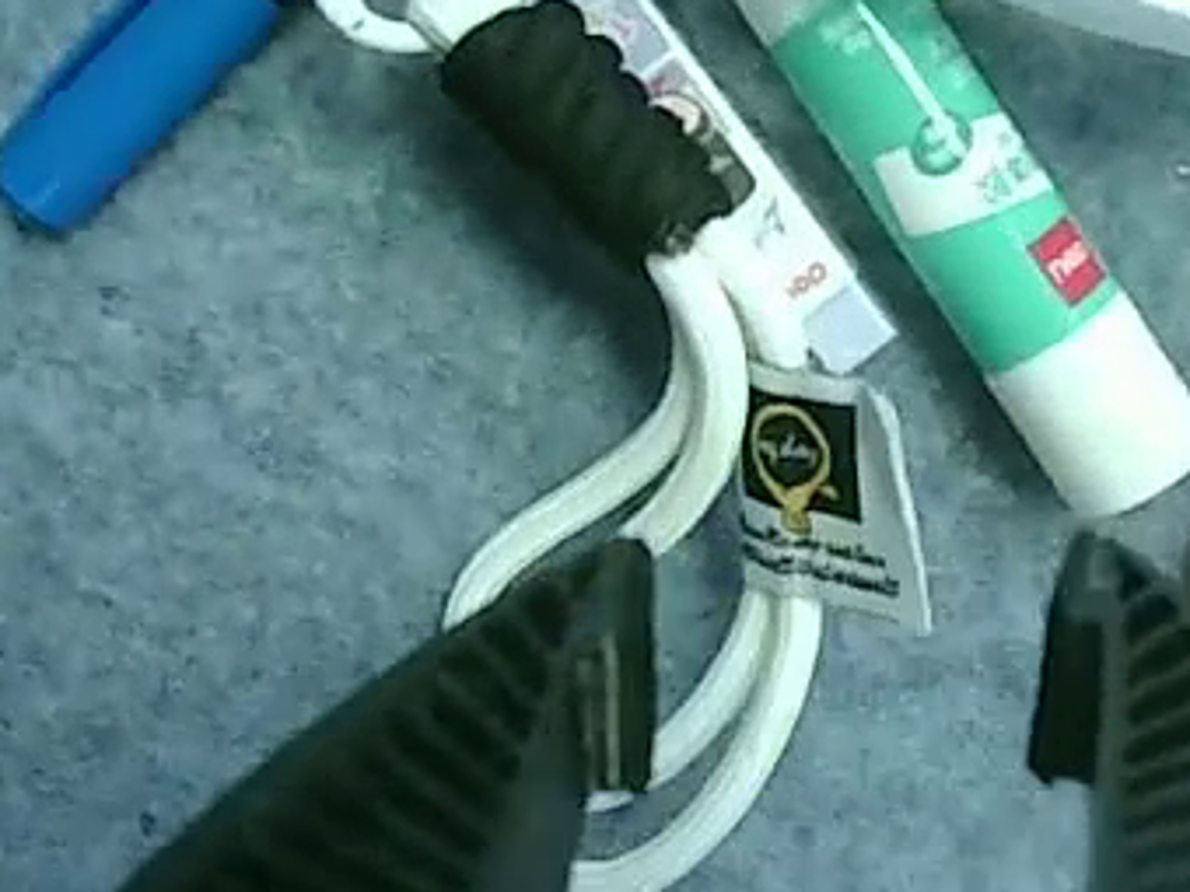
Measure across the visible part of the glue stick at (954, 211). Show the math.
Actual span ≈ 1.9 cm
Endpoints: (901, 247), (1035, 159)
Span in pixels = √((1035 − 901)² + (247 − 159)²) = 160 px
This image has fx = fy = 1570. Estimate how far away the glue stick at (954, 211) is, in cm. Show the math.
Depth = focal length × actual span ÷ span in pixels = 1570 × 1.9 ÷ 160 = 18.6 cm
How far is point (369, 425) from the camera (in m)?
0.200
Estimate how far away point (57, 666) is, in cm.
20.2
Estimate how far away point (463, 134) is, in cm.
19.7
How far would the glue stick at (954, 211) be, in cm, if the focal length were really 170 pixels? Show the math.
Depth = focal length × actual span ÷ span in pixels = 170 × 1.9 ÷ 160 = 2.0 cm
